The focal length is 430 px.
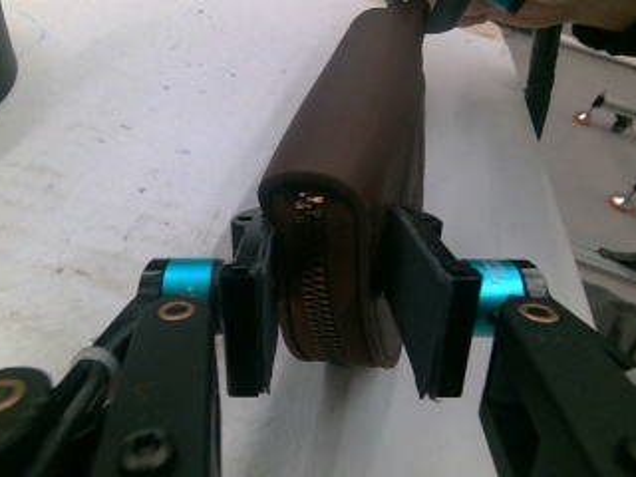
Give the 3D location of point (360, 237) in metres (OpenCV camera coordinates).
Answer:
(0.009, 0.000, 0.093)

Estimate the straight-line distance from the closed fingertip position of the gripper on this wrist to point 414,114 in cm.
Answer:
5.1

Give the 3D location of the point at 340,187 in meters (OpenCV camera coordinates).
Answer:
(0.005, -0.010, 0.089)

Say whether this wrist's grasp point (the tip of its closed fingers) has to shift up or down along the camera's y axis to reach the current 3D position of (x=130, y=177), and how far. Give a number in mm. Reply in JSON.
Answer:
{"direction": "up", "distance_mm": 33}

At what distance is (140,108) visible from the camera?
0.21m

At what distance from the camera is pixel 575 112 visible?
194.5 cm

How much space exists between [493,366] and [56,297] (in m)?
0.13

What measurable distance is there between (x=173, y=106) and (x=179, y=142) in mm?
30

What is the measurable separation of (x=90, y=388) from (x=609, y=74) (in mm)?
2903

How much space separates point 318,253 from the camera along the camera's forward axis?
0.10 meters

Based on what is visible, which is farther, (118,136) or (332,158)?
(118,136)

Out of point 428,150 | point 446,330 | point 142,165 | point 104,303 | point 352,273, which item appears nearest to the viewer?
point 446,330

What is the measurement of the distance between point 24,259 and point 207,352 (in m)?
0.12

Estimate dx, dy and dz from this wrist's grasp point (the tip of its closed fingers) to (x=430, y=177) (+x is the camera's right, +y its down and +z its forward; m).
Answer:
(0.055, -0.039, 0.116)

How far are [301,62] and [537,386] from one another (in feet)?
0.87

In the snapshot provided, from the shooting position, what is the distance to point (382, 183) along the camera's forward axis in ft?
0.33

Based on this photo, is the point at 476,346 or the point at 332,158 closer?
the point at 332,158

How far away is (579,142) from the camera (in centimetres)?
176.4

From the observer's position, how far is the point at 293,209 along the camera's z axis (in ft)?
0.30

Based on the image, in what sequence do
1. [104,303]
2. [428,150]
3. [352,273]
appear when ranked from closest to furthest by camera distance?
[352,273] < [104,303] < [428,150]

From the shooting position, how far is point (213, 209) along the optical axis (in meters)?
0.18

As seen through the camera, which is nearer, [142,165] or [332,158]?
[332,158]

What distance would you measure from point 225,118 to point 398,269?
160 mm

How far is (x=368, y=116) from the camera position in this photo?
0.340 ft

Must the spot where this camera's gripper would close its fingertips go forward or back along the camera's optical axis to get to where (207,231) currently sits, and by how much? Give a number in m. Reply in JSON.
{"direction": "forward", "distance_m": 0.057}

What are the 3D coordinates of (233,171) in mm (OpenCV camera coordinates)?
(-39, -31, 198)

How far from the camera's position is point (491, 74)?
0.34 m
